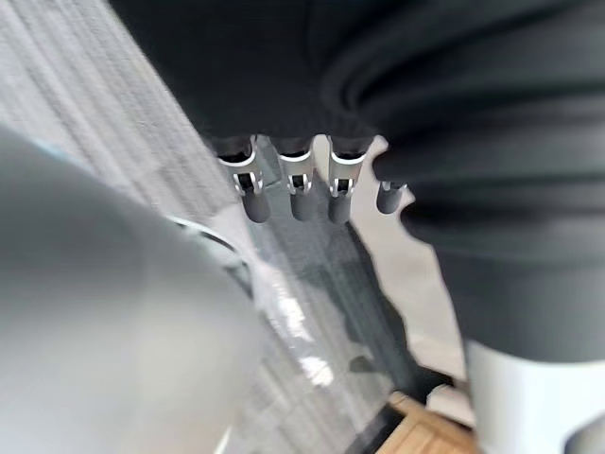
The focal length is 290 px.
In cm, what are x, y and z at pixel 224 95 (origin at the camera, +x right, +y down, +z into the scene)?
(-2.2, -3.6, 7.4)

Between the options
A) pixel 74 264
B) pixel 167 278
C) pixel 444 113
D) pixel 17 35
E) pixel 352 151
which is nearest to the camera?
pixel 444 113

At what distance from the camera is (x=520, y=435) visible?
0.069 metres

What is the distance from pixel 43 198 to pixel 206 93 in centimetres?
5.7

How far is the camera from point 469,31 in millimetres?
45

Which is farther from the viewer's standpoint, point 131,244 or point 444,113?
point 131,244

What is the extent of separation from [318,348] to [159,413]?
1.857ft

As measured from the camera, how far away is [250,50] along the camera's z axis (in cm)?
6.0

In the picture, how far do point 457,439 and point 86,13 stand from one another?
1.029m

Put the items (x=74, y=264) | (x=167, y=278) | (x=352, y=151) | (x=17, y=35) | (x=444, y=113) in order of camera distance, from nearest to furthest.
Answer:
(x=444, y=113) < (x=74, y=264) < (x=167, y=278) < (x=352, y=151) < (x=17, y=35)

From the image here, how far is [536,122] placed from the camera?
0.047 metres

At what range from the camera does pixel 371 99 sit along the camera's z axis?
0.060 m

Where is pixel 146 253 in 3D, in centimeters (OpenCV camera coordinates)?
(-5.9, 0.6, 10.3)

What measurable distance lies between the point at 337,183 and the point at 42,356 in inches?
5.22

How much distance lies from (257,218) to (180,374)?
8.9 centimetres

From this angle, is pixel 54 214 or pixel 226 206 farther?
pixel 226 206

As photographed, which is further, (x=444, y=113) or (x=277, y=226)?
(x=277, y=226)

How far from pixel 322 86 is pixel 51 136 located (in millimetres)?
533

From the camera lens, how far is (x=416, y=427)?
65.6 centimetres

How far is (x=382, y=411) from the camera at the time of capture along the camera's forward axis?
71.6cm

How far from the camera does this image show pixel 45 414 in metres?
0.067

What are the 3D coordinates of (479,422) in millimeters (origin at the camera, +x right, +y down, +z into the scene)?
(47, 52, 80)

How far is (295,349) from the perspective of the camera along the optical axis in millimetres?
604
